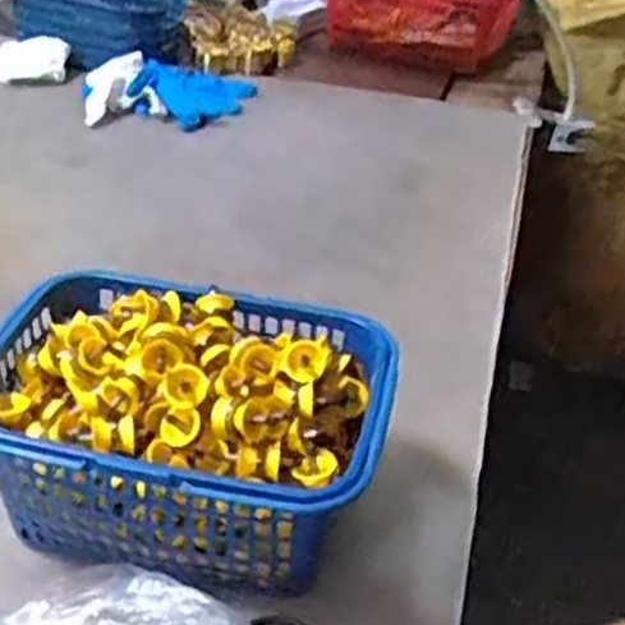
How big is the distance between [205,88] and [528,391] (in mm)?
806

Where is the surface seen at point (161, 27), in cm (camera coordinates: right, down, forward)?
(-19.5, -36.8, 125.4)

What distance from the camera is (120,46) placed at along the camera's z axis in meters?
1.186

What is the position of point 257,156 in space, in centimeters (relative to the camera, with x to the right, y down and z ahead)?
(-5.7, -16.2, 101.2)

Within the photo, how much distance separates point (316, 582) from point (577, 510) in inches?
45.29

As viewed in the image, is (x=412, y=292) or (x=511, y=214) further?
(x=511, y=214)

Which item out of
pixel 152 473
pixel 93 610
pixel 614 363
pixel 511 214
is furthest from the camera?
pixel 614 363

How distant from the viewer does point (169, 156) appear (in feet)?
3.354

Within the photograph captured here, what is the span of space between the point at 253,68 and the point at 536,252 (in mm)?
550

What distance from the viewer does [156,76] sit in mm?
1118

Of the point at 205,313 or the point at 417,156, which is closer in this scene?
the point at 205,313

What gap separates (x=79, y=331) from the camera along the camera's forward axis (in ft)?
2.029

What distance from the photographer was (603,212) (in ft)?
4.897

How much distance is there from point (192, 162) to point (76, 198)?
0.126m

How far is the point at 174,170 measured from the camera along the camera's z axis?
1.002m

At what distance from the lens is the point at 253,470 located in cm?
54.6

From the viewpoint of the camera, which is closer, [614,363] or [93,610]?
[93,610]

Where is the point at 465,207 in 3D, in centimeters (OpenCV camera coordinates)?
(16.1, -11.0, 102.6)

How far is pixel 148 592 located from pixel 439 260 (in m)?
0.536

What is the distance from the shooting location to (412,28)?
4.241ft

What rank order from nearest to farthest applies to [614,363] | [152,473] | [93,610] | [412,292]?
1. [93,610]
2. [152,473]
3. [412,292]
4. [614,363]

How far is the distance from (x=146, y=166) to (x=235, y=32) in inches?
13.68

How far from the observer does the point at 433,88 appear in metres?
1.342
